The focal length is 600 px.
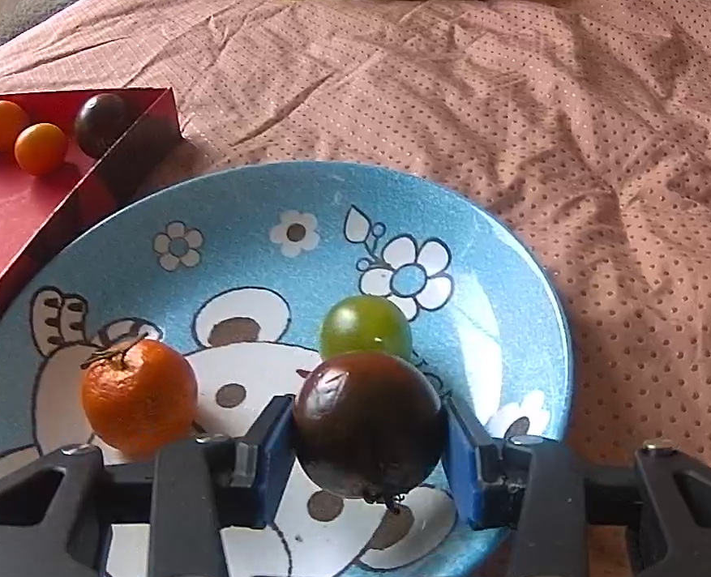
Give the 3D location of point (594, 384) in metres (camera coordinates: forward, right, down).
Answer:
(0.181, 0.076, 0.031)

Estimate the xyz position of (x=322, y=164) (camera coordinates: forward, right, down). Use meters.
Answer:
(0.255, -0.014, -0.053)

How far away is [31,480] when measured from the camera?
78 mm

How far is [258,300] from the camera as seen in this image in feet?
0.79

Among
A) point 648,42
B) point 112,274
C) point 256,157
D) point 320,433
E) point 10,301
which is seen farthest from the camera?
point 648,42

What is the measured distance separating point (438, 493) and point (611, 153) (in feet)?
0.64

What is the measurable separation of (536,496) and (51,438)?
175 millimetres

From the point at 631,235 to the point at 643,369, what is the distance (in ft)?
0.24

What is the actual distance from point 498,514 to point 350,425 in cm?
3.9

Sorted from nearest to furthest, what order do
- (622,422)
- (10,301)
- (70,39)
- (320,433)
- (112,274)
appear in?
(320,433) < (622,422) < (10,301) < (112,274) < (70,39)

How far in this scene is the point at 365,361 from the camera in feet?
0.44

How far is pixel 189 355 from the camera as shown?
0.22 meters

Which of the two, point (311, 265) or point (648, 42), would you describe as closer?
point (311, 265)

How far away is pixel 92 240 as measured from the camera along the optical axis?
23.8cm

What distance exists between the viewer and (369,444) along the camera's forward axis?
12.4cm

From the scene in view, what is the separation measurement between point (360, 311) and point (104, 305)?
0.373 ft

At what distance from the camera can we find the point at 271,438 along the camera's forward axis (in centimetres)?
11.3

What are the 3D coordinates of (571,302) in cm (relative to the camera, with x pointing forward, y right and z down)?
(20.1, 7.5, 0.5)

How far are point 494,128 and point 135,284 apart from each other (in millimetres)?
189

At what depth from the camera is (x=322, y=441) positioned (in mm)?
126

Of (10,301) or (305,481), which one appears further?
(10,301)

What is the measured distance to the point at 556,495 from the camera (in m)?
0.08

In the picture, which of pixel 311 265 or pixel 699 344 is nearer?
pixel 699 344
